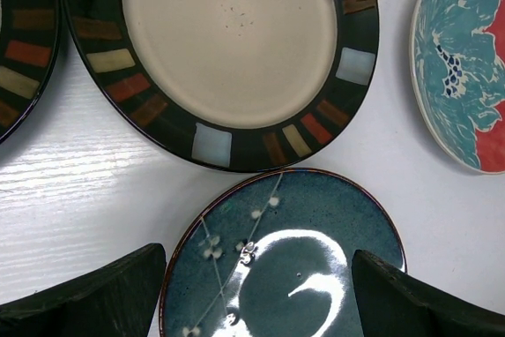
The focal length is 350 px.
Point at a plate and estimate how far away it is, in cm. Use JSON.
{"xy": [241, 86], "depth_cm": 25.7}
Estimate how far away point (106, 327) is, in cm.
9.9
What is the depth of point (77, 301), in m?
0.085
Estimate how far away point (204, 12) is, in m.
0.244
